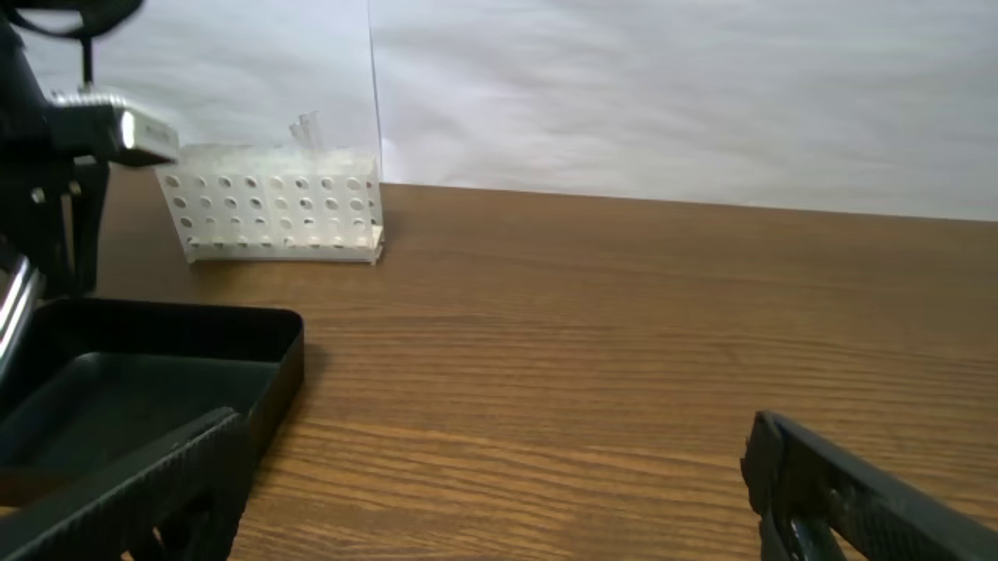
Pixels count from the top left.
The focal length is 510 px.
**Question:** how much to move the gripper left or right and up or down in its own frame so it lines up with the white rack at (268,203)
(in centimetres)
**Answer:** It's 21.0 centimeters left and 7.7 centimeters down in the gripper's frame.

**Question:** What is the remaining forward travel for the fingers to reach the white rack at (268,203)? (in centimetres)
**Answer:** 35.8 centimeters more.

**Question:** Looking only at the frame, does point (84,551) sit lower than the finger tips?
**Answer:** Yes.

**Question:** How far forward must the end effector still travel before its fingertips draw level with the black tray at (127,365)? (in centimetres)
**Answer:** That'd be 20.8 centimeters.

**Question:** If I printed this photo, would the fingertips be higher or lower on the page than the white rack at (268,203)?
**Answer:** In the photo, the fingertips appear lower than the white rack at (268,203).

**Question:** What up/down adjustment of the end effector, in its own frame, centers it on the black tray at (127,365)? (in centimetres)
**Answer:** Move 14.4 centimeters down.

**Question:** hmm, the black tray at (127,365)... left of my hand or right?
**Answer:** Easy: left.

